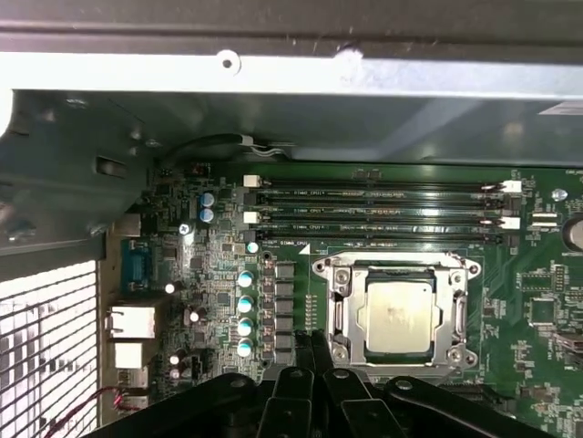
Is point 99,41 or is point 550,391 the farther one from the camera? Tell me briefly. Probably point 550,391.
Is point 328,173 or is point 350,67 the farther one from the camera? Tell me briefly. Probably point 328,173.
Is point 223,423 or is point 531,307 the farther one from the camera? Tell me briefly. Probably point 531,307.
